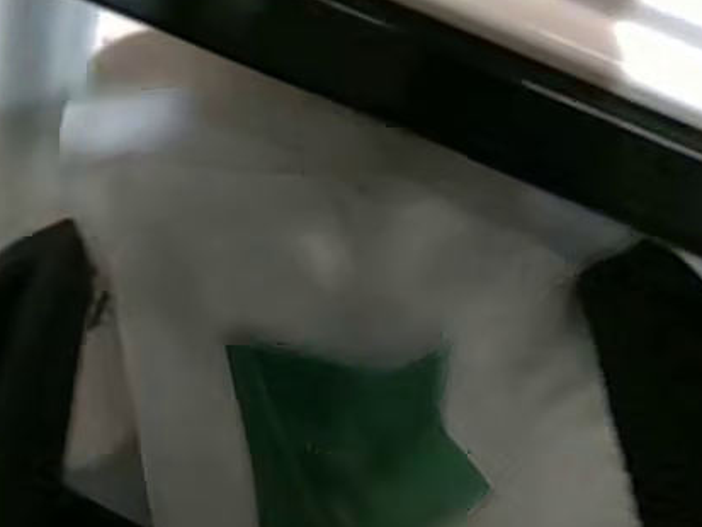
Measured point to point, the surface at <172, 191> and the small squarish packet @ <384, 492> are 2 inches apart.
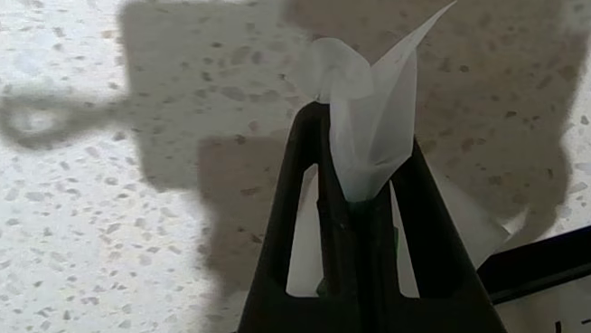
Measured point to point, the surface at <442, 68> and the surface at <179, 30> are 3 inches apart.
